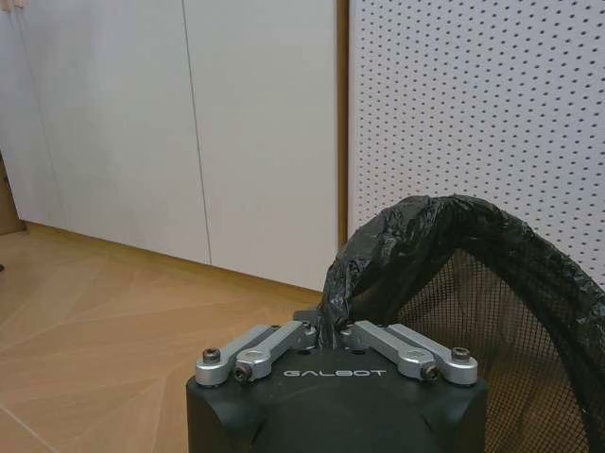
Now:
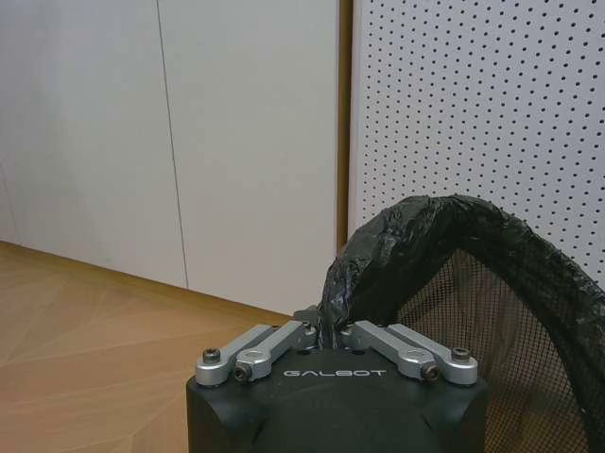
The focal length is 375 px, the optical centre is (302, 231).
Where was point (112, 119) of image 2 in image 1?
[141, 109]
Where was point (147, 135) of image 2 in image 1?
[173, 123]
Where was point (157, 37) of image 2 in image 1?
[181, 34]
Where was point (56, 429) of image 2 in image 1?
[100, 374]
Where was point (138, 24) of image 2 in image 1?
[165, 23]
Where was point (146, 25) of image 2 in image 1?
[172, 23]
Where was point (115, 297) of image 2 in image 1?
[144, 272]
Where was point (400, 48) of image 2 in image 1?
[396, 41]
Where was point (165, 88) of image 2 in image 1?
[189, 80]
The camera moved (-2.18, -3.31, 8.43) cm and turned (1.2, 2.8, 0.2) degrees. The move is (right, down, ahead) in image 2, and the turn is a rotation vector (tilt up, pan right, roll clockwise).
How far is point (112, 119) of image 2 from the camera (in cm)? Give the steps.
Match in image 1: (141, 109)
Lens distortion: small
With the camera's turn undone = (141, 109) rotated by (-1.2, -2.8, -0.2) degrees = (120, 116)
Disparity in x = 120 - 112 = 8 px, too small to triangulate
Estimated depth ≈ 91.4 cm
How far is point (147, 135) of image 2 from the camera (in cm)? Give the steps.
Match in image 1: (173, 123)
Lens distortion: small
With the camera's turn undone = (173, 123) rotated by (-1.2, -2.8, -0.2) degrees = (153, 130)
Disparity in x = 153 - 147 = 6 px, too small to triangulate
Estimated depth ≈ 87.3 cm
